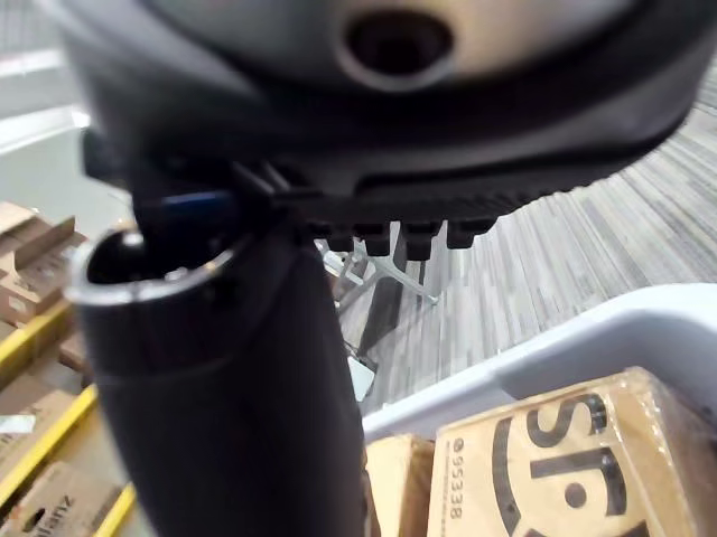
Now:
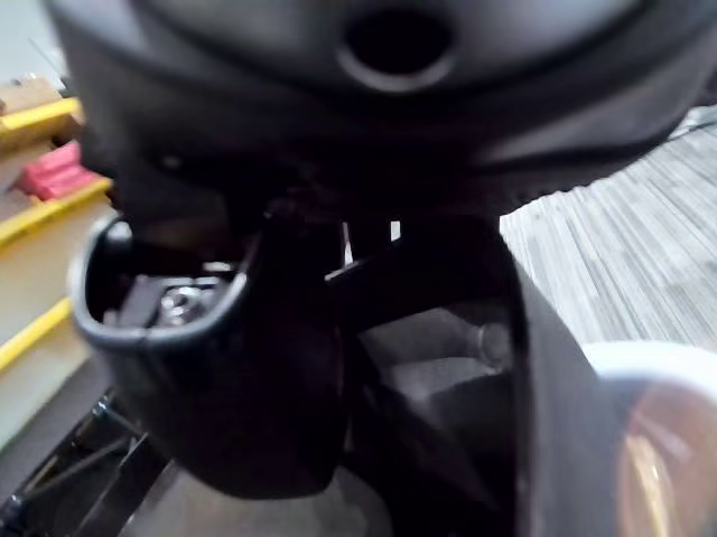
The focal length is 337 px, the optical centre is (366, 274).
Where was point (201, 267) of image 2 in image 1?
moved
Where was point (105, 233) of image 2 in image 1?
on the gripper
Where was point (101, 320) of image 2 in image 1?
on the gripper
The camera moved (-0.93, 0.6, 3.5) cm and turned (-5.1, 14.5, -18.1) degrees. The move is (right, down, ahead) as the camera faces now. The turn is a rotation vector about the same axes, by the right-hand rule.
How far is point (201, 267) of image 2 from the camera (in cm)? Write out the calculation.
Same point in image 1: it moved, so can't triangulate
Depth ≈ 5.0 cm
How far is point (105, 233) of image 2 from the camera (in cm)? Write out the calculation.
Same point in image 1: it moves with the camera, so can't triangulate
Depth ≈ 4.8 cm
